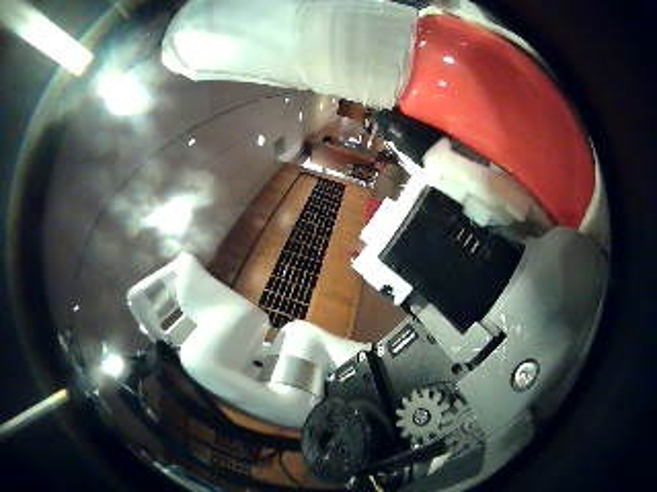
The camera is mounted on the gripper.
For this image, is the camera closer to pixel (323, 189) or not, when compared with pixel (216, 115)? Answer: No
Depth of pixel (337, 169) from the viewer? Answer: 15.7 feet
Is pixel (286, 160) located more distant from the camera compared to pixel (284, 290)? Answer: Yes
So is pixel (183, 244) further from the camera than 2.8 feet, would you say? Answer: Yes
Estimate how far pixel (216, 115) lies from pixel (323, 189) in the physical scene. Answer: 10.0 feet
Tell me the distance from the viewpoint to pixel (194, 247). Answer: 7.5 feet
In three-dimensional space, how far apart are pixel (337, 169) and pixel (284, 290)? Answer: 13.1 feet
